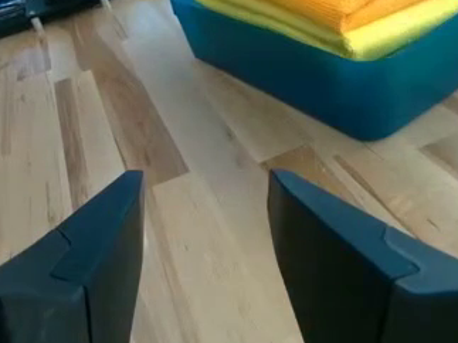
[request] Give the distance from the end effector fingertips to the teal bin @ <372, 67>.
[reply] 19.7 cm.
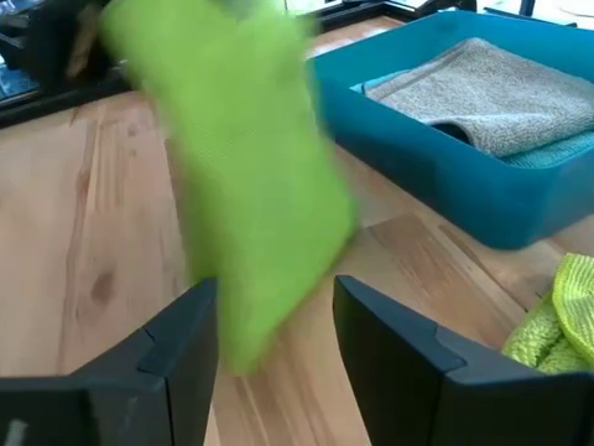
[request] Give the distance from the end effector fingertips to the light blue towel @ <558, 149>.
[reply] 28.1 cm.
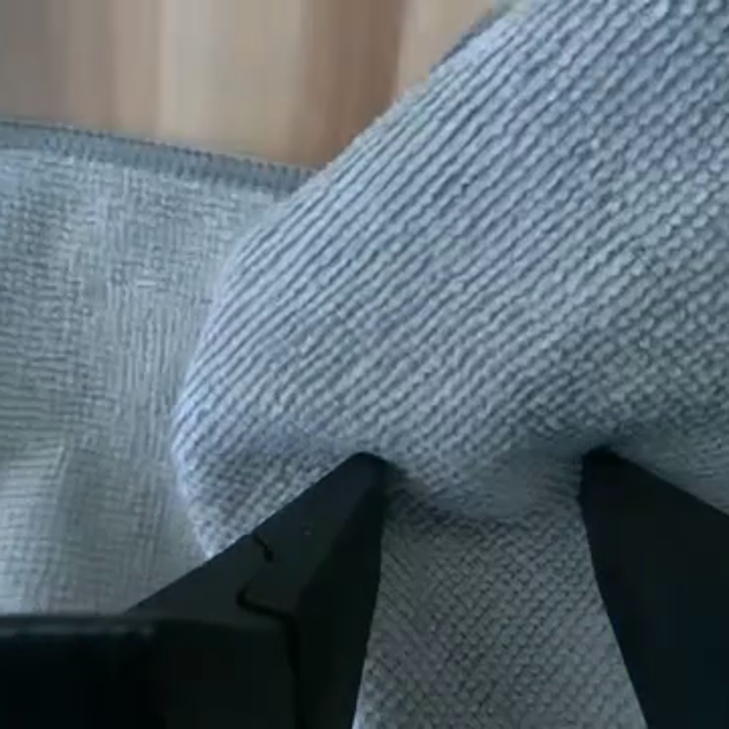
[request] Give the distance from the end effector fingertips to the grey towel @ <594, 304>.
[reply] 3.5 cm.
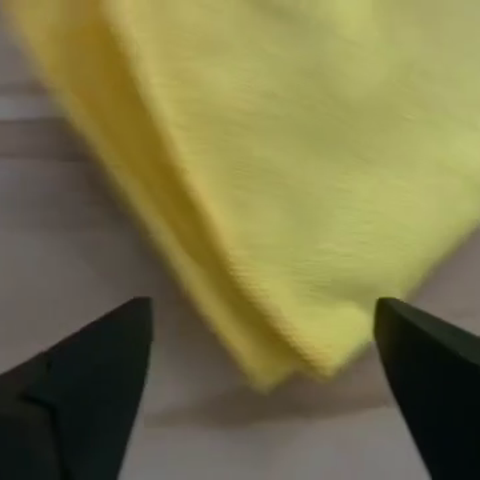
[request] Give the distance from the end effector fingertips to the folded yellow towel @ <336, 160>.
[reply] 6.9 cm.
